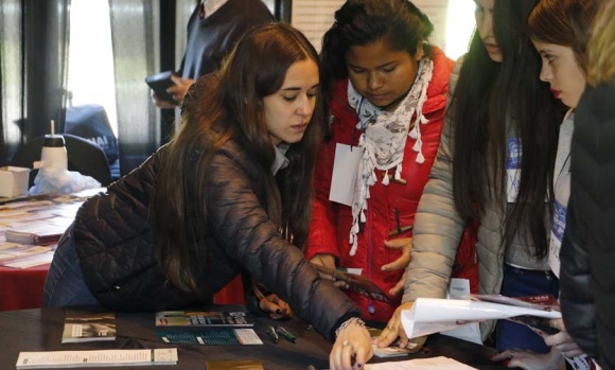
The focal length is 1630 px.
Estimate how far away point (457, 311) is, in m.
3.097
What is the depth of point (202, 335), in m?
3.398
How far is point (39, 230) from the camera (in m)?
4.335
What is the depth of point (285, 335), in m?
3.439
